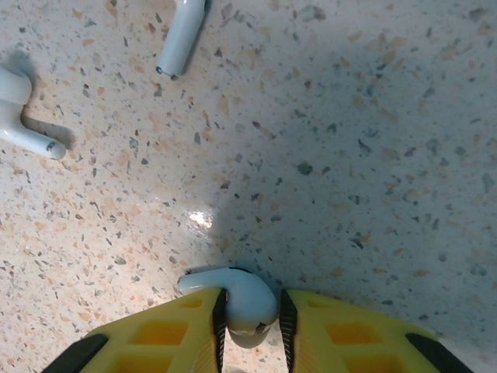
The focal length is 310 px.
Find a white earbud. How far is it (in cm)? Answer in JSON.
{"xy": [247, 299], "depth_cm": 8.4}
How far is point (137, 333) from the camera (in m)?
0.064
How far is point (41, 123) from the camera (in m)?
0.097
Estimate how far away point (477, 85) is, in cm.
6.6
